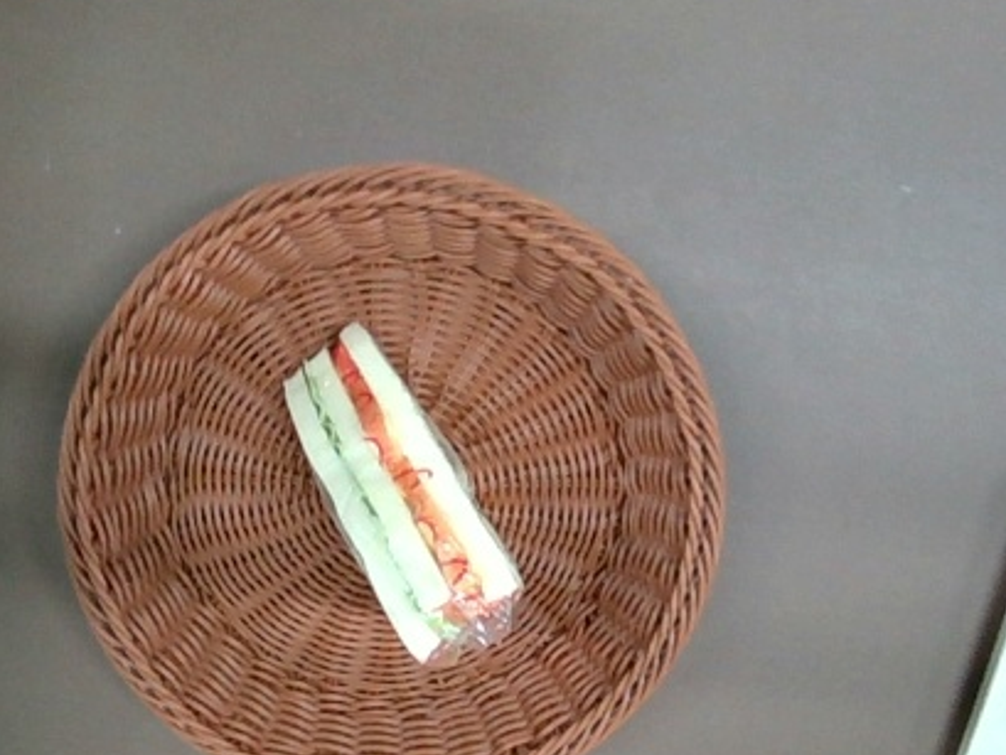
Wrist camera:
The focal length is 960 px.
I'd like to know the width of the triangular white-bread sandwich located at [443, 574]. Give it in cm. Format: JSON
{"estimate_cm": 5.1}
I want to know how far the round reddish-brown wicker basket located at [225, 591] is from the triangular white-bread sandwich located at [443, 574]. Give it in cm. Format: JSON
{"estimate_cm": 15.6}
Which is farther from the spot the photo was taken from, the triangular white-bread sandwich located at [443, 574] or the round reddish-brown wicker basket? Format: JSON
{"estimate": "round reddish-brown wicker basket"}
